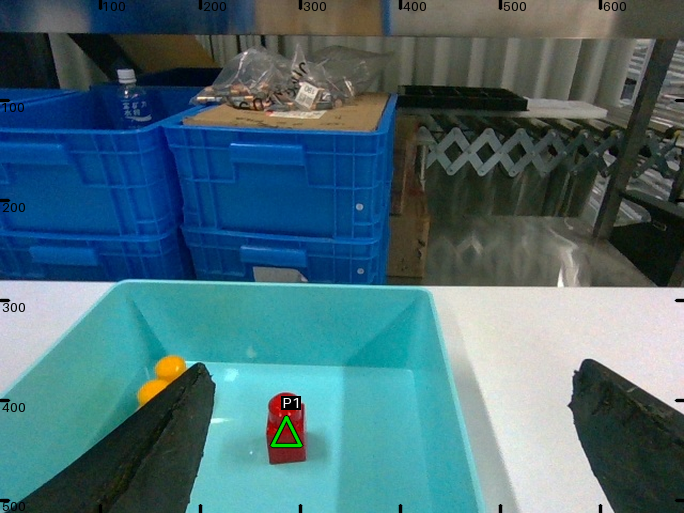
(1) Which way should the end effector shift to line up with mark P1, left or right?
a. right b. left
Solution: b. left
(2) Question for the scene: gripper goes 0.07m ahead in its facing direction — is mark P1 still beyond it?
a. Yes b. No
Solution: a. Yes
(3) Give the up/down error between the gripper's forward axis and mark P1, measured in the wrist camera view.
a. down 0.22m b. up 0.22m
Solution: a. down 0.22m
